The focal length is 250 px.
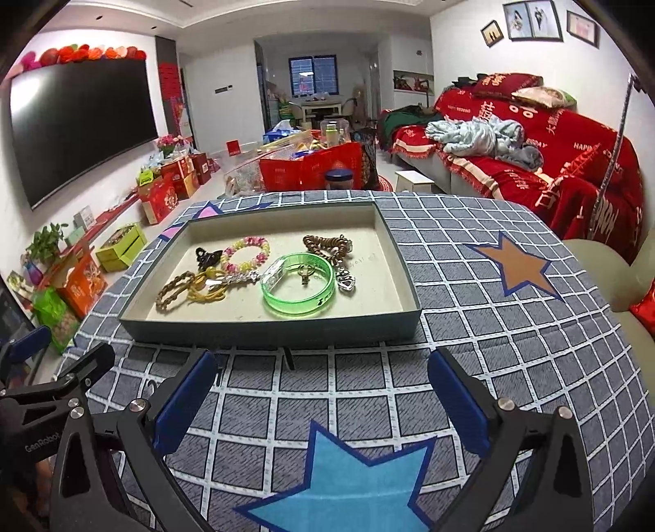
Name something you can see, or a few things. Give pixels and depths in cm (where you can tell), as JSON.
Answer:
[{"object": "yellow cord", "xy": [204, 288]}, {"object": "shallow grey tray", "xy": [269, 327], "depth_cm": 18.8}, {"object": "pink-and-yellow beaded bracelet", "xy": [247, 255]}, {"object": "braided band", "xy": [174, 289]}, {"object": "checked table", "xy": [470, 327], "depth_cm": 20.3}, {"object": "green bangle", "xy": [297, 285]}]

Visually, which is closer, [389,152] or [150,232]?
[150,232]

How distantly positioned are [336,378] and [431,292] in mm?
135

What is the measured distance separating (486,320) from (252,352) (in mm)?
221

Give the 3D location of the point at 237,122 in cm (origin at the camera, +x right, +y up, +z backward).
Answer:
(-153.3, 291.2, -381.0)

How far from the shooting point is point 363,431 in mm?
147

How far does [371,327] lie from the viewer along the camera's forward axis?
0.623ft

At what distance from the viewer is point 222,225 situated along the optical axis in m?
0.35

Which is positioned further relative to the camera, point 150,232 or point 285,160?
point 150,232

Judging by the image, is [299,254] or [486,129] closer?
[299,254]

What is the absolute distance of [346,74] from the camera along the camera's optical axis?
4236mm

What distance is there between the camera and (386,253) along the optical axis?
288 mm

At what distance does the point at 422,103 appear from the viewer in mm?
3514

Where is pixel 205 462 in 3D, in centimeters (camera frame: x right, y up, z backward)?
(-8.1, -12.9, -12.9)

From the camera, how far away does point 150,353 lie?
20.2 cm

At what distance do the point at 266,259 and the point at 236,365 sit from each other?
0.469ft

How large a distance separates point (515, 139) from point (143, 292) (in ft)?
6.31

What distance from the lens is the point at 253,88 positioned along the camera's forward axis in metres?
3.48
